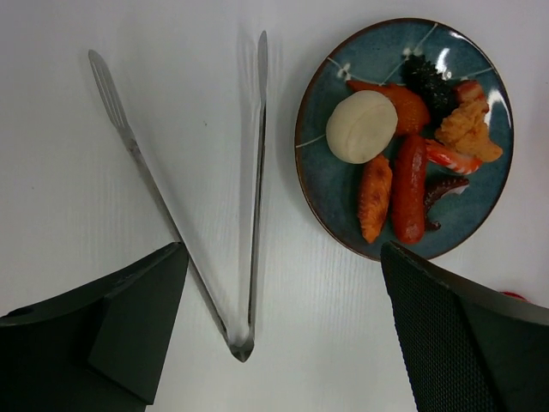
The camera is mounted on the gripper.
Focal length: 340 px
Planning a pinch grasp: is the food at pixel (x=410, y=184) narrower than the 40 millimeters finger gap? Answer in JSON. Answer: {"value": true}
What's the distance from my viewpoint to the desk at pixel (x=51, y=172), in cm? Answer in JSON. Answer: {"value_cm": 26.1}
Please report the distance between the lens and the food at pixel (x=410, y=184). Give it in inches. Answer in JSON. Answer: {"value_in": 11.4}
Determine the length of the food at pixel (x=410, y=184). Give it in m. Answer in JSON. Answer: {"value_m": 0.094}
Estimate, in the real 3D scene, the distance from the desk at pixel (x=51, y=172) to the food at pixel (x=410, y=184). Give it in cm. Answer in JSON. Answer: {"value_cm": 29.4}
